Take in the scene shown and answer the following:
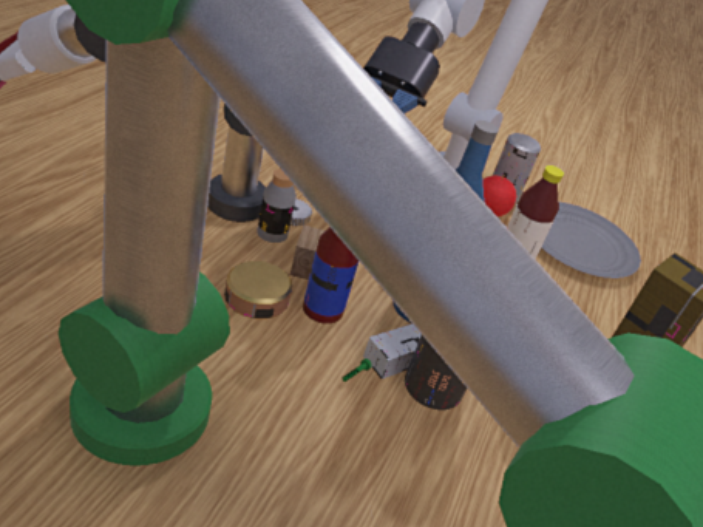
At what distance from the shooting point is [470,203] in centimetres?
40.3

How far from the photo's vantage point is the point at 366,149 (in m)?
0.404

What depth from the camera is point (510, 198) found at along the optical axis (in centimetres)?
123.0

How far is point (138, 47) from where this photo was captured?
19.48 inches

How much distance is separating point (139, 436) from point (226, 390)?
5.18 inches

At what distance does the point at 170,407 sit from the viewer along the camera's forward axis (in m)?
0.739

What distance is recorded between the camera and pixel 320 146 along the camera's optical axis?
41.1 centimetres

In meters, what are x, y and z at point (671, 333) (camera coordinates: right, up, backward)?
(0.409, -0.089, -0.858)

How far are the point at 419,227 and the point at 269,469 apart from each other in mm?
456

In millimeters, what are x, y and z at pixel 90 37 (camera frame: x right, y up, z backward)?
(-267, 233, -768)

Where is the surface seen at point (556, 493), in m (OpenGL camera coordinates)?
(0.106, -0.119, -0.351)

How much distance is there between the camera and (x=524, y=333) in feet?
1.219

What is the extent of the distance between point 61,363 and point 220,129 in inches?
23.51

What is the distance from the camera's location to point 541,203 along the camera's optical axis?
1.052 meters

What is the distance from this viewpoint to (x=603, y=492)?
0.334 m
